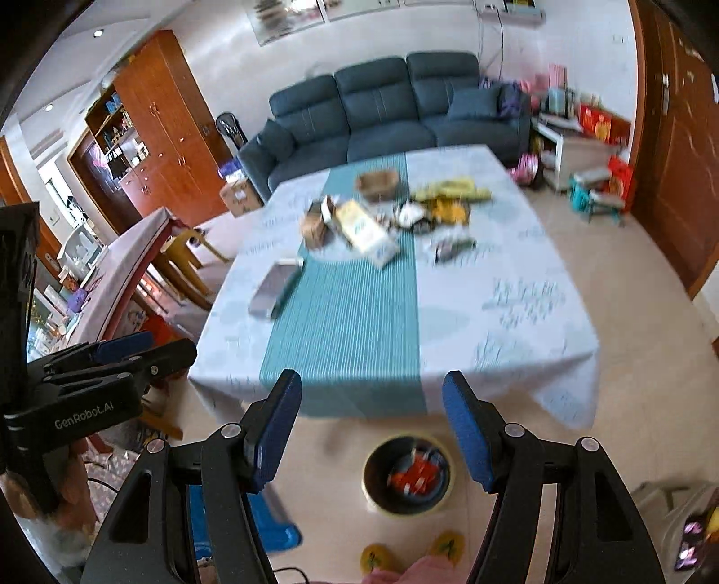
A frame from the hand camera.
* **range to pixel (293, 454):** 94.1 cm
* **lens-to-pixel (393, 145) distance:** 155.9 cm
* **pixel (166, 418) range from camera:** 117.8 cm
